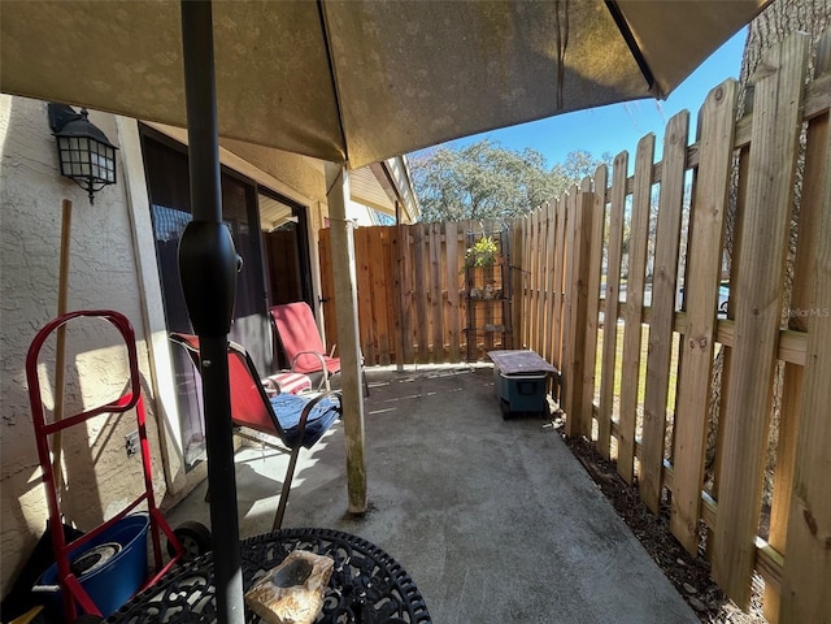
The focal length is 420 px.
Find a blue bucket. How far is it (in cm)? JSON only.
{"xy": [107, 566], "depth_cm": 135.4}
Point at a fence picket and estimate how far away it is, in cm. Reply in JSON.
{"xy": [760, 310], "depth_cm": 132.7}
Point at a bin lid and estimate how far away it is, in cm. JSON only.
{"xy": [520, 362], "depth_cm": 283.9}
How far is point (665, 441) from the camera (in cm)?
177.1
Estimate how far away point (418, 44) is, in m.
1.293
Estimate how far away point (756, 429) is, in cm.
134.7
